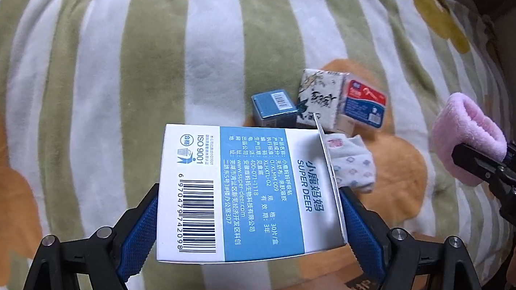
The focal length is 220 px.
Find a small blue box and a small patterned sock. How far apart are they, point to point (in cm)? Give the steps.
Small blue box: at (273, 108), depth ≈ 19.8 cm
Small patterned sock: at (354, 163), depth ≈ 19.3 cm
Gap in the image plane ≈ 9.2 cm
Depth gap = 19.8 - 19.3 = 0.5 cm
Distance = √(gap in the image plane² + depth gap²) = √(9.2² + 0.5²) = 9.2 cm
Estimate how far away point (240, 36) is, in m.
0.23
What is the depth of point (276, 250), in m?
0.09
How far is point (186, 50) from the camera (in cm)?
21.5
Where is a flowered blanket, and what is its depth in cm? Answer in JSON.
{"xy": [107, 69], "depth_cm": 19.4}
